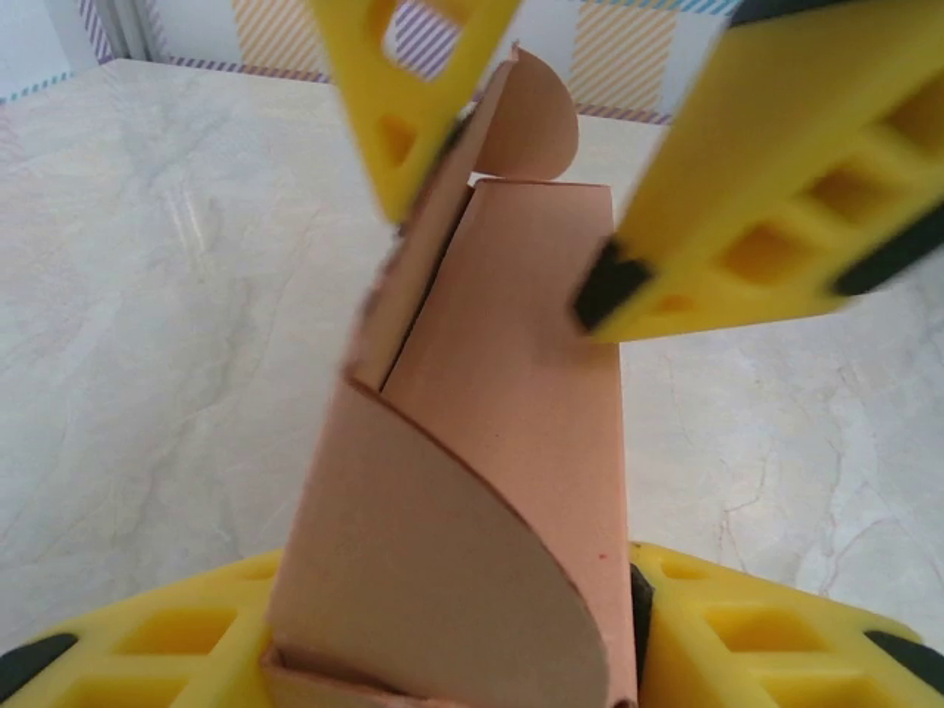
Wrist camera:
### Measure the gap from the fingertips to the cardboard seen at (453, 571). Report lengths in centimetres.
Distance is 2.8 centimetres.

